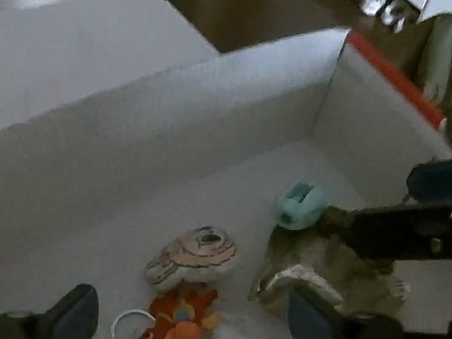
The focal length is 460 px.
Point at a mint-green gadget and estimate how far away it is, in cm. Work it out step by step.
Position in the image: (302, 205)
Opposite edges: (285, 194), (315, 223)
Apparent span = sqrt((315 - 285)^2 + (223 - 194)^2) = 42 px
Real span ≈ 2.6 cm
Depth = focal length * real span / apparent span = 460 * 2.6 / 42 = 28.5 cm
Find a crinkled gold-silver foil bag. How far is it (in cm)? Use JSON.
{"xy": [299, 272], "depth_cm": 24.3}
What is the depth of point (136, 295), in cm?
24.8
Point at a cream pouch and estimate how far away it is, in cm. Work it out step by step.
Position in the image: (194, 263)
Opposite edges: (144, 268), (237, 248)
Apparent span = sqrt((237 - 144)^2 + (268 - 248)^2) = 95 px
Real span ≈ 5.4 cm
Depth = focal length * real span / apparent span = 460 * 5.4 / 95 = 26.1 cm
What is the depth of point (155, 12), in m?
0.45
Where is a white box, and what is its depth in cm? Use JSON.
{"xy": [182, 149], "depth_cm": 27.7}
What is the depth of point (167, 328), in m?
0.23
